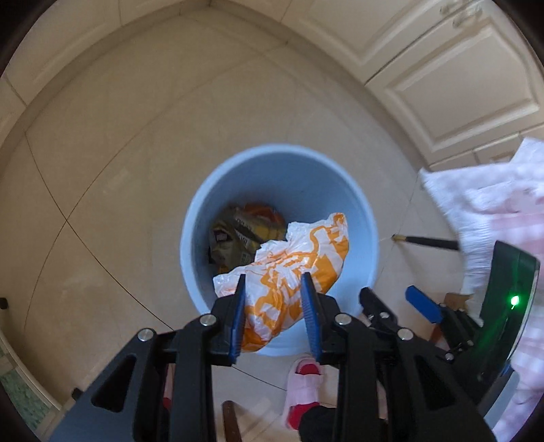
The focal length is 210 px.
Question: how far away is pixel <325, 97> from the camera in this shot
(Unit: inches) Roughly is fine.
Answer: 24 in

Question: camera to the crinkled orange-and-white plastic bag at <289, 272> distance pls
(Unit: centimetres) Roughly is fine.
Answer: 13 cm

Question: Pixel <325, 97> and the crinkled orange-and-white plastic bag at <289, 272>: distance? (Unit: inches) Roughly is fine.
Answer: 27 in

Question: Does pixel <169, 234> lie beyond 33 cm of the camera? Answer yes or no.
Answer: yes

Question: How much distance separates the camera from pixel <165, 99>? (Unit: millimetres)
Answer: 436 mm

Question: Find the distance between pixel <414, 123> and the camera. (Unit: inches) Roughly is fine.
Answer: 22 in

